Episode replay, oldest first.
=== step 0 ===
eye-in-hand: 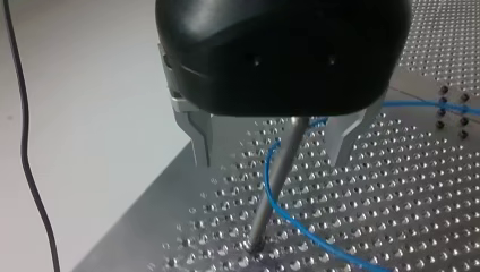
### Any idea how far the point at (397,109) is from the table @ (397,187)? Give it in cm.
13.8 cm

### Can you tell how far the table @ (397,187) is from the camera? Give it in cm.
37.0 cm

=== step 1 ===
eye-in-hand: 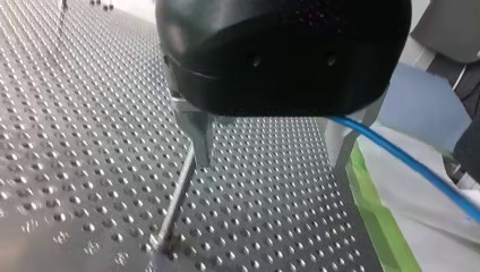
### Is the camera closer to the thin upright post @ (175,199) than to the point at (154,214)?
Yes

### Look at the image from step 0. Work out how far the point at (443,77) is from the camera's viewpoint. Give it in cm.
53.4 cm

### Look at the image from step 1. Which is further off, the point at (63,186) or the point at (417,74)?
The point at (417,74)

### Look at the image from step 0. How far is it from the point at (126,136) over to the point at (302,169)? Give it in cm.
19.1 cm

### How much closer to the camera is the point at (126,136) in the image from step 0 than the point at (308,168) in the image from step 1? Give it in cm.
8.2 cm

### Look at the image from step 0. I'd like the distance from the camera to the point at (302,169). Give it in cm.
36.8 cm

